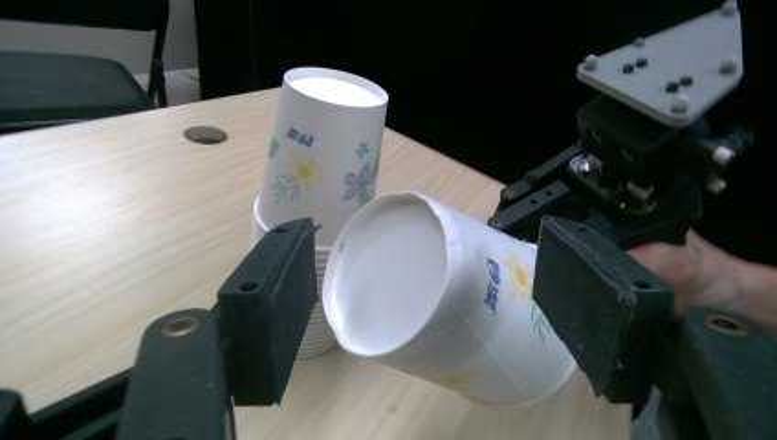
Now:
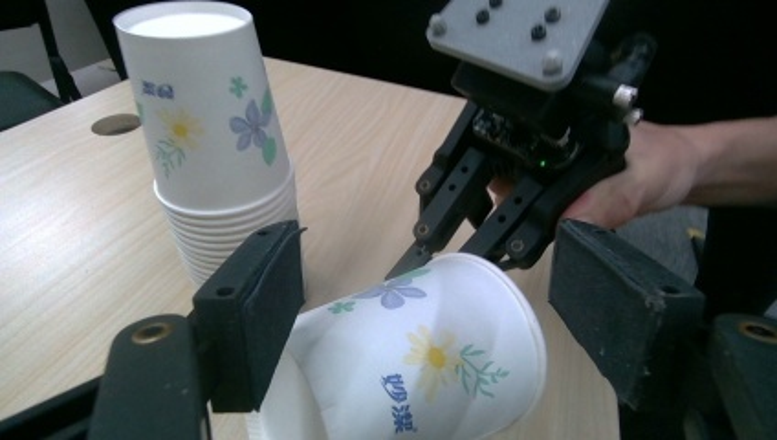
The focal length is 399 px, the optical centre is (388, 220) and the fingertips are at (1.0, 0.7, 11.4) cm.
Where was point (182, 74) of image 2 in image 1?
[324, 130]
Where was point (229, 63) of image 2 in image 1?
[363, 131]
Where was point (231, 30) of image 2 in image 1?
[372, 106]
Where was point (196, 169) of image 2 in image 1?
[304, 206]
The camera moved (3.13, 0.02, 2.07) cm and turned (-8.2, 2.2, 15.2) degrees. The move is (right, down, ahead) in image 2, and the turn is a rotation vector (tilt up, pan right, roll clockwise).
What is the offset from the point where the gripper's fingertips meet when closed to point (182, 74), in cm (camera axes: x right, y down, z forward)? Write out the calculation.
Match in image 1: (324, 130)
Lens distortion: small
With the camera's turn undone = (324, 130) rotated by (8.2, -2.2, -15.2) degrees = (275, 91)
Disparity in x = 275 - 182 = 93 px
Pixels from centre = 275 - 388 = -113 px
Depth = (focal length * move right - pixels from centre * move ahead) / disparity = (399 * 3.13 - (-113) * 2.07) / 93 = (1248.87 - (-233.91)) / 93 = 1482.78 / 93 = 15.9 cm
Right of the camera = (x - centre x) * depth / focal length = (182 - 388) * 15.9 / 399 = -8.2 cm
Down from the camera = (y - centre y) * depth / focal length = (74 - 220) * 15.9 / 399 = -5.8 cm
Offset = (right, down, depth) - fingertips = (-8.2, -5.8, 15.9) - (1.0, 0.7, 11.4) = (-9.2, -6.5, 4.5) cm
Would the fingertips close on that exact spot? no
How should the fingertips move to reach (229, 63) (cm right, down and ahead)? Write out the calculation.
Match in image 1: (363, 131)
Lens distortion: small
With the camera's turn undone = (363, 131) rotated by (8.2, -2.2, -15.2) degrees = (315, 81)
Disparity in x = 315 - 229 = 86 px
Pixels from centre = 315 - 388 = -73 px
Depth = (focal length * move right - pixels from centre * move ahead) / disparity = (399 * 3.13 - (-73) * 2.07) / 86 = (1248.87 - (-151.11)) / 86 = 1399.98 / 86 = 16.3 cm
Right of the camera = (x - centre x) * depth / focal length = (229 - 388) * 16.3 / 399 = -6.5 cm
Down from the camera = (y - centre y) * depth / focal length = (63 - 220) * 16.3 / 399 = -6.4 cm
Offset = (right, down, depth) - fingertips = (-6.5, -6.4, 16.3) - (1.0, 0.7, 11.4) = (-7.5, -7.1, 4.9) cm
Would the fingertips close on that exact spot? no
